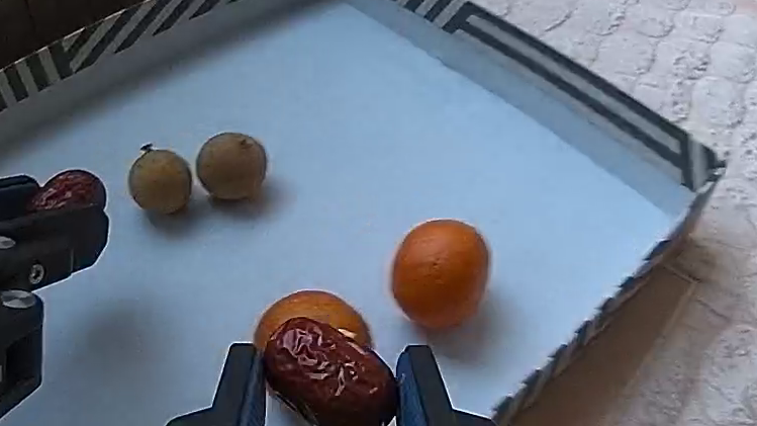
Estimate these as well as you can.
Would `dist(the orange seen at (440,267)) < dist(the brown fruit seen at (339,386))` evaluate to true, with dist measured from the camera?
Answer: no
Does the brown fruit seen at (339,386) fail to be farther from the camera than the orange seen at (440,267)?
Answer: yes
